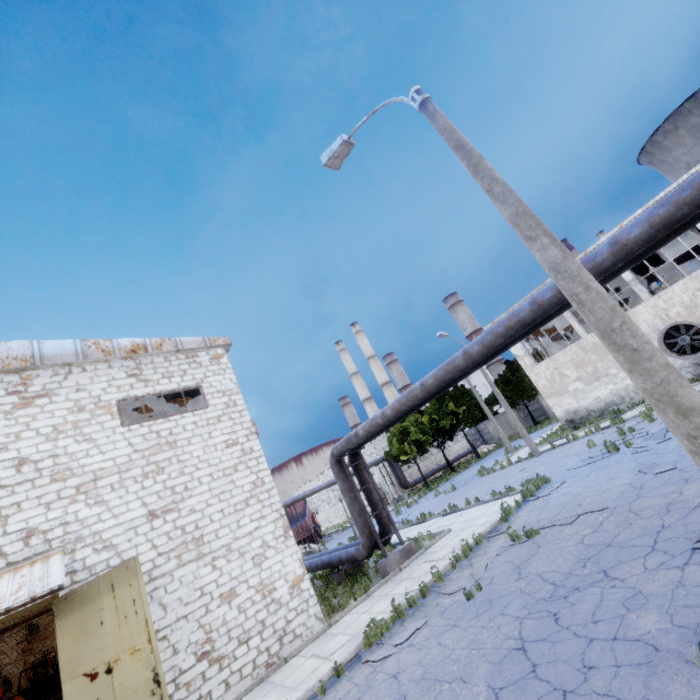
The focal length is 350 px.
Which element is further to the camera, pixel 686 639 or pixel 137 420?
pixel 137 420

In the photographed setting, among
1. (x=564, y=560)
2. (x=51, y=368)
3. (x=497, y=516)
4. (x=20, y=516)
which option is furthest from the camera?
(x=497, y=516)

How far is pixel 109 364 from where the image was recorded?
12.6m

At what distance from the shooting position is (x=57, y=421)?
10.9 metres

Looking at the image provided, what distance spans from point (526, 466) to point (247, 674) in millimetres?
18163

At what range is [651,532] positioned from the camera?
717 centimetres

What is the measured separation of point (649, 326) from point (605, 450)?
35.6 feet

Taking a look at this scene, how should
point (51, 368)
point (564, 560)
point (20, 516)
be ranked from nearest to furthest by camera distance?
point (564, 560), point (20, 516), point (51, 368)

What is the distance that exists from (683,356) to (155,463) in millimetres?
27585

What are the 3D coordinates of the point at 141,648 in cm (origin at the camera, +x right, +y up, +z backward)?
(-471, -673, -791)

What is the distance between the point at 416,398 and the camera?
11234mm

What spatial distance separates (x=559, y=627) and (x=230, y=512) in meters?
9.80

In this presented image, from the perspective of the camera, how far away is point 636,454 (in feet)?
42.2

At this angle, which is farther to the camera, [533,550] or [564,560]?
[533,550]

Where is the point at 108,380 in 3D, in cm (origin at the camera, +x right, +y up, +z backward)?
(-846, -106, -1228)

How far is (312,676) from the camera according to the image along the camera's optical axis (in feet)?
27.8

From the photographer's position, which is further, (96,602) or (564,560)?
(96,602)

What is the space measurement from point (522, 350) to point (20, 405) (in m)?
29.1

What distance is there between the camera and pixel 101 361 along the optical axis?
40.7ft

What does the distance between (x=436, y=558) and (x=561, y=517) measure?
4.57 m

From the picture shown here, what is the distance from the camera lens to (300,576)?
12.0 meters

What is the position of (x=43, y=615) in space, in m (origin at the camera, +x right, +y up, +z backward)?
(-38.79, -33.53, -44.25)

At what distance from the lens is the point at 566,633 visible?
217 inches
